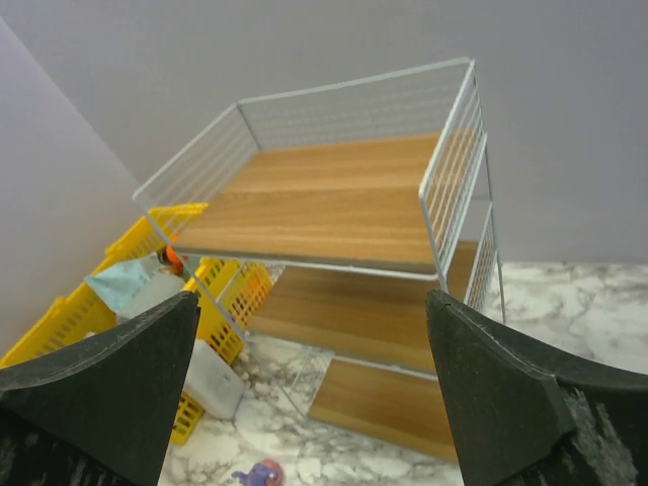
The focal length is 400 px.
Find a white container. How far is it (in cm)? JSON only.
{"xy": [213, 384], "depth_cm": 69.8}
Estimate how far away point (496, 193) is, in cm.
67.9
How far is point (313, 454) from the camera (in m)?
0.64
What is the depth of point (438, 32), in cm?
52.3
